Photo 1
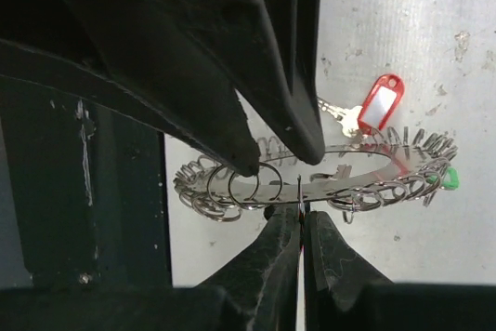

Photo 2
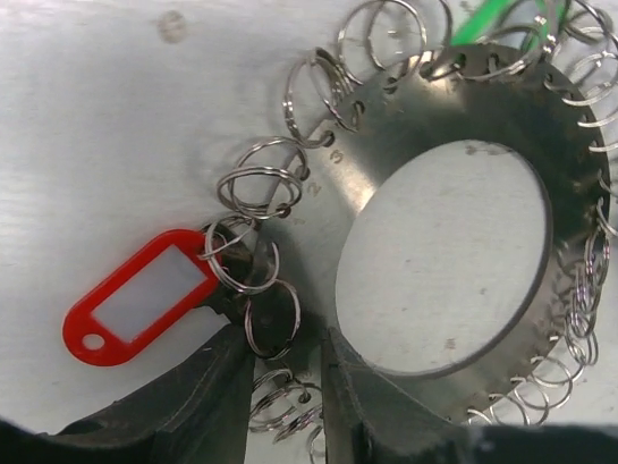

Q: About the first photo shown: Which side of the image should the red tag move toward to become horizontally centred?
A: left
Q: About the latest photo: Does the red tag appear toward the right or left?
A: left
